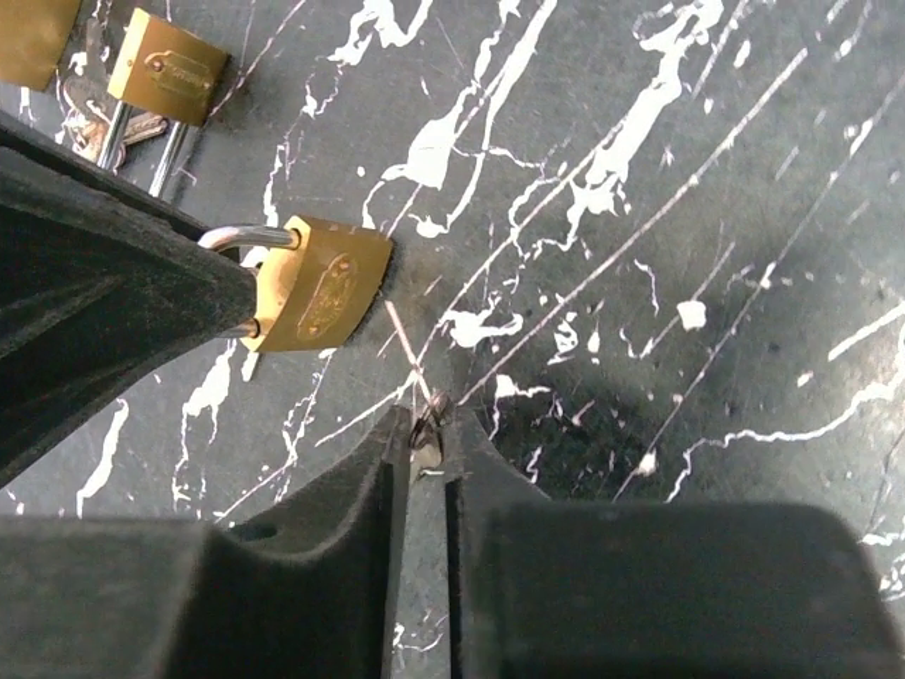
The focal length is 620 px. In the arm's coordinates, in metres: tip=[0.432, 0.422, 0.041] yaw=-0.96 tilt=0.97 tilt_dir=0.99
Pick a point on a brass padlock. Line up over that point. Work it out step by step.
Brass padlock: pixel (167, 70)
Going straight down, the gripper lands at: (460, 411)
Error right in the image ≈ -0.085 m
Error up in the image ≈ 0.101 m
Image right, in the arm's axes = (cos(yaw), sin(yaw)) = (cos(-0.96), sin(-0.96)) = (0.574, -0.819)
Image up, in the arm's axes = (-sin(yaw), cos(yaw)) = (0.819, 0.574)
Move = error right * image right + error up * image up = -0.085 * (0.574, -0.819) + 0.101 * (0.819, 0.574) = (0.034, 0.128) m
New position = tip + move = (0.432, 0.422) + (0.034, 0.128) = (0.466, 0.550) m
Distance to move = sqrt(0.034^2 + 0.128^2) = 0.132 m
Lined up before the move (within 0.02 m)? 0.132 >= 0.02, so no
